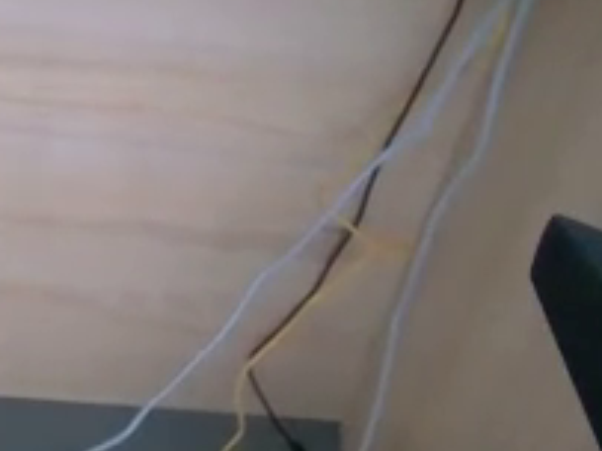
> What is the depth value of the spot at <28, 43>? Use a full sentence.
Along the camera's viewing axis, the spot at <28, 43> is 92.8 cm out.
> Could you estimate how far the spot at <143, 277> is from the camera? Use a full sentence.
The z-distance from the camera to the spot at <143, 277> is 114.5 cm.
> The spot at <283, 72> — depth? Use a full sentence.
Seen from the camera, the spot at <283, 72> lies at a depth of 98.6 cm.
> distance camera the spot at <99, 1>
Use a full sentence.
The estimated depth of the spot at <99, 1> from the camera is 90.9 cm.
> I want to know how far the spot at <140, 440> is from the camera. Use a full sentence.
Measured from the camera, the spot at <140, 440> is 125.6 cm away.
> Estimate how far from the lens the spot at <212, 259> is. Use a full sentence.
The distance between the camera and the spot at <212, 259> comes out to 113.7 cm.
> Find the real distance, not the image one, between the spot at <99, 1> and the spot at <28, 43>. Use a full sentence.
The actual distance between the spot at <99, 1> and the spot at <28, 43> is close to 8.1 cm.
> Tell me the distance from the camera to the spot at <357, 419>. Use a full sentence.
The depth of the spot at <357, 419> is 128.3 cm.
